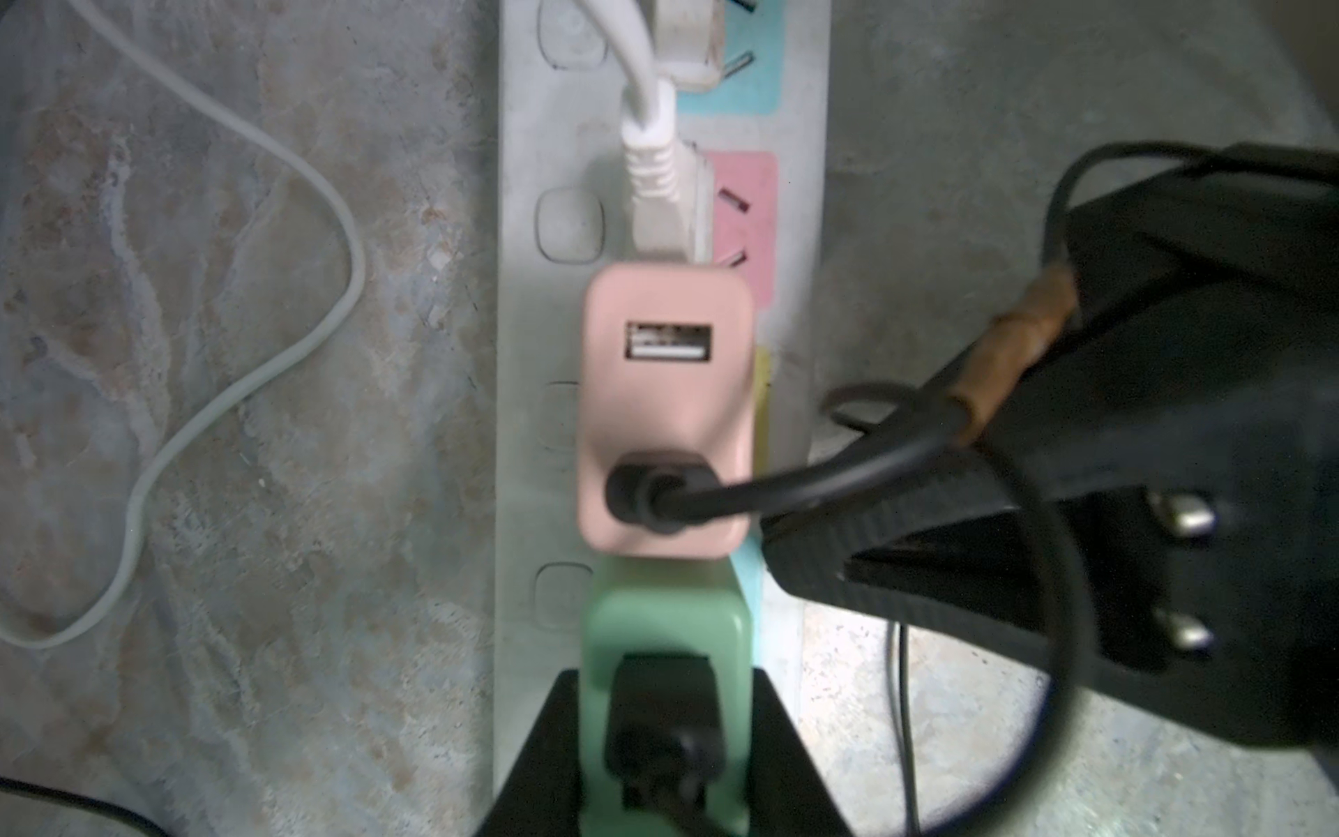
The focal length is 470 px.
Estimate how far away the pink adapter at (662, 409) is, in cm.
7.0
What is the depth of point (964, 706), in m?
0.147
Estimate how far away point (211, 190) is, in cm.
13.9
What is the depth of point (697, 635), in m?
0.068
